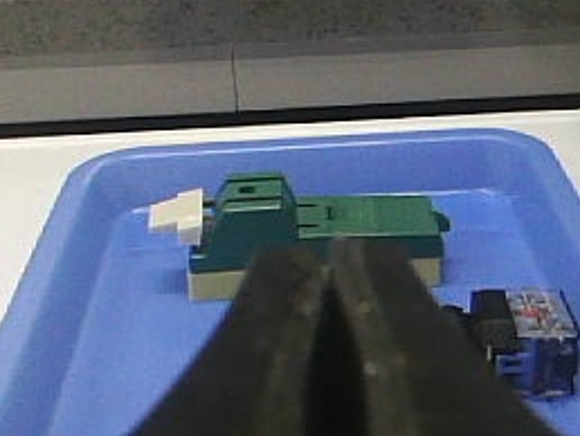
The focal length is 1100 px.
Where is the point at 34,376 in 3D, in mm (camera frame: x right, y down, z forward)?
(-102, 62, 461)

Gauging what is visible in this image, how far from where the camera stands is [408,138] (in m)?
0.617

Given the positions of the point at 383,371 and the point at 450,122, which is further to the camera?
the point at 450,122

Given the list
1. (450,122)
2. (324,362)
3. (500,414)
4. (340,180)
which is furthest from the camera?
(450,122)

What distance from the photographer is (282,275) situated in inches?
4.44

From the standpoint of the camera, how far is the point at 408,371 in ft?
0.298

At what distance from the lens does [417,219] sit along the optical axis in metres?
0.529

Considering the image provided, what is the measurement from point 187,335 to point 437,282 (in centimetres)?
11.9

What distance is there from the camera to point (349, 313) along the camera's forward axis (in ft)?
0.340

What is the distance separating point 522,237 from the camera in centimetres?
56.4

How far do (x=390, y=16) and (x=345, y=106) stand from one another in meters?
0.071

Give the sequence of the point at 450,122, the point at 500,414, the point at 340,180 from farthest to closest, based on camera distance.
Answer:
1. the point at 450,122
2. the point at 340,180
3. the point at 500,414

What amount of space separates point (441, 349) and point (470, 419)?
1.2 centimetres

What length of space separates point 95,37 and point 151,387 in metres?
0.305

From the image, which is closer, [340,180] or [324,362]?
[324,362]

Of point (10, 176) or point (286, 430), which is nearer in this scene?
point (286, 430)

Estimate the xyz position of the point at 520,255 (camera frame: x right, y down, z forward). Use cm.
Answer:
(11.4, 1.8, 55.0)

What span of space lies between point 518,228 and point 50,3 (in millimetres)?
327

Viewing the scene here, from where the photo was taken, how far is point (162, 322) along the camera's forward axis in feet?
1.698

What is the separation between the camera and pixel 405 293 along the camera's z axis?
0.107m

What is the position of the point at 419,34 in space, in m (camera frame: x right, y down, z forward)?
(0.084, -0.118, 0.706)

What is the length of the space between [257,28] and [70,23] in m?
0.119

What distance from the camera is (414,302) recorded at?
0.345 feet
